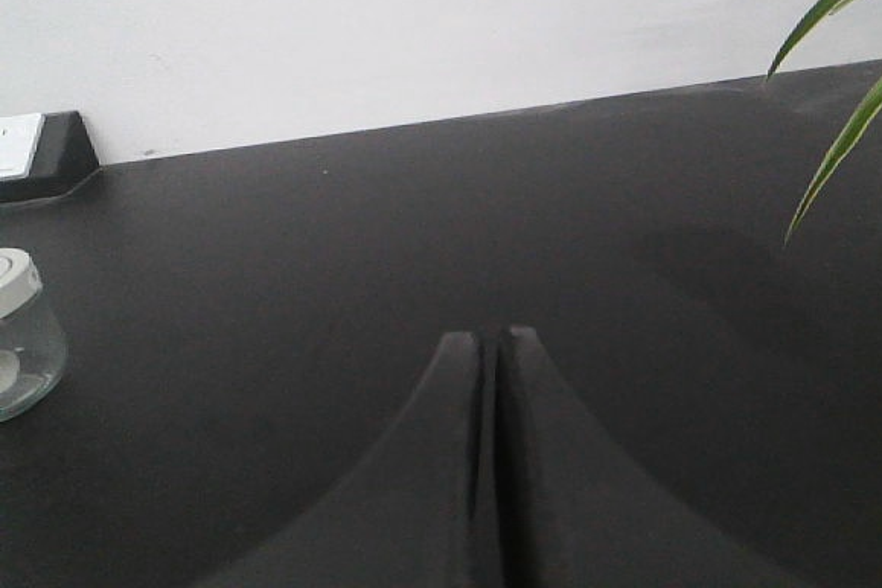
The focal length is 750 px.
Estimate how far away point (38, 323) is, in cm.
43.4
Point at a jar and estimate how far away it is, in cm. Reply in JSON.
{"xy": [32, 337], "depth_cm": 43.0}
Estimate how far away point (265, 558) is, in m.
0.067
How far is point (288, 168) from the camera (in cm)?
76.8
